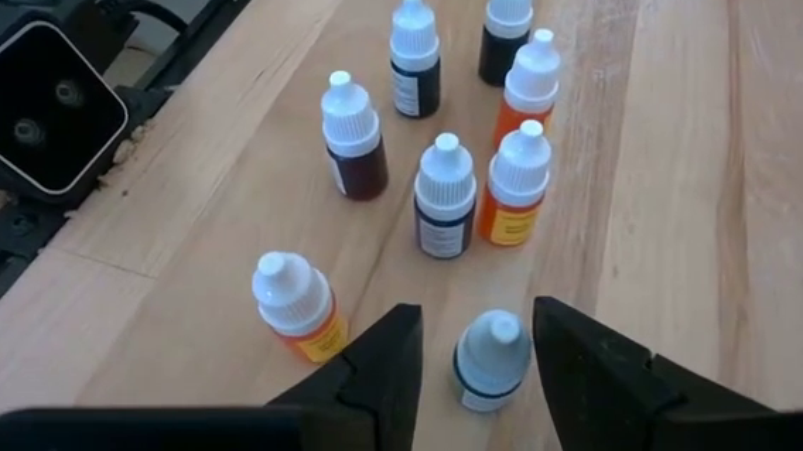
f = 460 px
> Compute the displacement from the fingertips to the small white-capped bottle seen at (447, 181) in the end-effector frame. Use m.
0.007 to the left, 0.026 up and 0.024 forward
> The white cap seen at (412, 44): how far in front of the fingers, along the direction the hand points, in m? Number only.
0.075
> which way to nudge the arm for the white cap seen at (412, 44), left or right
left
> Gripper-to-tiny white-capped bottle seen at (494, 348) alignment offset, please. Use m.
0.002 to the right and 0.001 down
